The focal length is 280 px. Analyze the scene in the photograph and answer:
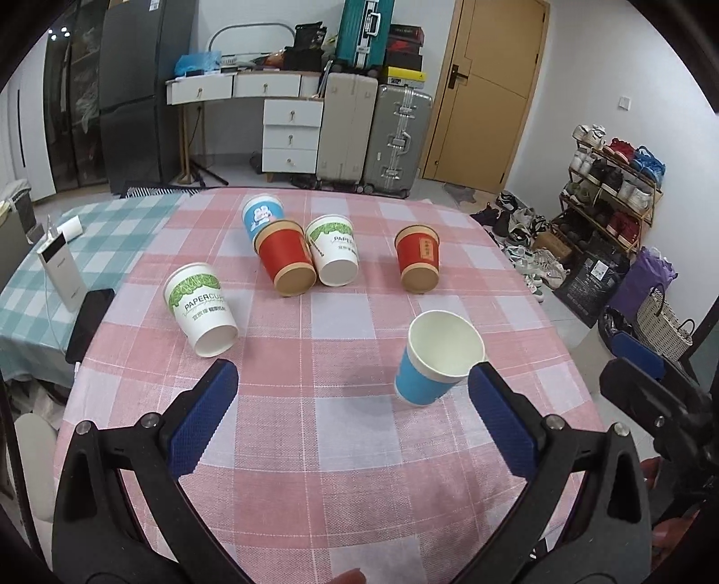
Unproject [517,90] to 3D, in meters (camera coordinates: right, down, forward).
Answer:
(1.523, -1.771, 1.739)

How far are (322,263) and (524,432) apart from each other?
31.2 centimetres

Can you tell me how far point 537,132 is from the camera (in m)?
1.899

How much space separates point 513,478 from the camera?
19.9 centimetres

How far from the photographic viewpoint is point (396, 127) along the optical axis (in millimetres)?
1499

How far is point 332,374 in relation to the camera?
0.915 feet

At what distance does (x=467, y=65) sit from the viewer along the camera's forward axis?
63.43 inches

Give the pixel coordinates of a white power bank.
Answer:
[63, 274]

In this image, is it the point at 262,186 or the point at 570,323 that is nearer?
the point at 570,323

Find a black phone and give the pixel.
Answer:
(90, 324)

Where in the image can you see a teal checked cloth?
[90,225]

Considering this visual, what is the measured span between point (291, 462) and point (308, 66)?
1.789 meters

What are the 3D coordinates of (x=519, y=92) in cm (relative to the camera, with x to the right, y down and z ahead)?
(154.5, -175.8, 175.9)

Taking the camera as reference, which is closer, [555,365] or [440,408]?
[440,408]

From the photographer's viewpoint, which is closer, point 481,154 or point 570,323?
point 570,323

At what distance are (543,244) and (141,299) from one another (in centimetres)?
191.9

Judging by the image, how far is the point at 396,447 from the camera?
22.7 cm

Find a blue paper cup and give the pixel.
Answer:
[432,364]

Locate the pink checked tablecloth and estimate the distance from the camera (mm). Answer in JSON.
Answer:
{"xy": [342, 449], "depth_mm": 219}

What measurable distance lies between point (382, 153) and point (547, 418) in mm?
1776

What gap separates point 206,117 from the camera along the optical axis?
163.1 cm

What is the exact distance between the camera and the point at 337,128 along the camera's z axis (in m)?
1.491
